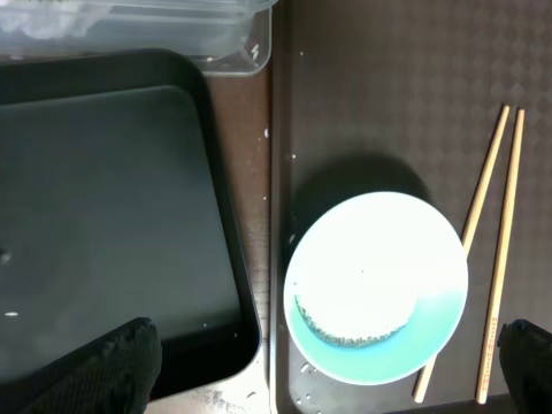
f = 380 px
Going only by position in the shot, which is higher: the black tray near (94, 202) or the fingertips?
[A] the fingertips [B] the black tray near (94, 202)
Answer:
B
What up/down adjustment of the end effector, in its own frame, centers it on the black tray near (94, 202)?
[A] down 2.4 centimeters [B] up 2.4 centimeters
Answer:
A
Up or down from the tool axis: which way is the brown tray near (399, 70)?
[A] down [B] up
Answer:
B
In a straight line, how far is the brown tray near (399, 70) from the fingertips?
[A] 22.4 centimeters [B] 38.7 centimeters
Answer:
A
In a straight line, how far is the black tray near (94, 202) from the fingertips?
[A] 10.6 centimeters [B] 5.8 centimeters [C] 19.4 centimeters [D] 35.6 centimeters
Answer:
C
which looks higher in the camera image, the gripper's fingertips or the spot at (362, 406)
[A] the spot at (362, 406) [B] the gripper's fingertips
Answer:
B
